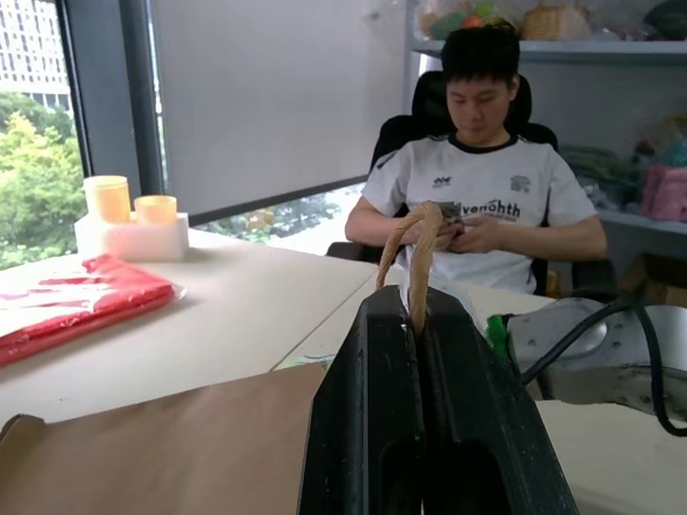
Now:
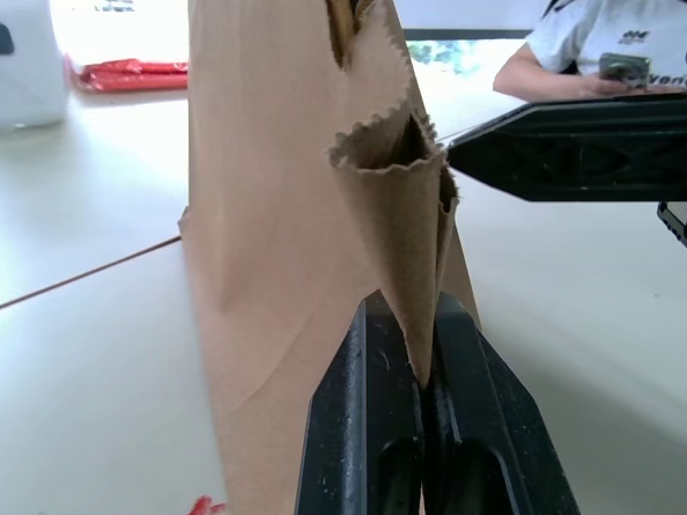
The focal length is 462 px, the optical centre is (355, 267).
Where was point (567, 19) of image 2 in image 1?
[388, 174]
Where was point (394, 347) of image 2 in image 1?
on the gripper
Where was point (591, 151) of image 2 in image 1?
hidden
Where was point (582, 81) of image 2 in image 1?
[415, 220]
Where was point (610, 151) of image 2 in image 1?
hidden
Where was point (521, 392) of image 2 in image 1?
on the gripper
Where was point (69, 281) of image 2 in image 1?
out of view
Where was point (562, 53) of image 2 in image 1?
[393, 200]
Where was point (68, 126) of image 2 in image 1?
out of view
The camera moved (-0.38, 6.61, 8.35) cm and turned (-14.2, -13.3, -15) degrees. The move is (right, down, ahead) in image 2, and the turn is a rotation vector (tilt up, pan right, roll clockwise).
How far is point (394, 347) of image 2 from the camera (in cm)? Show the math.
Match in image 1: it moves with the camera, so can't triangulate
Depth by eye ≈ 6.7 cm
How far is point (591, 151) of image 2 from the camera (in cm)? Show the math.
Match in image 1: hidden, so can't triangulate
Depth by eye ≈ 13.6 cm
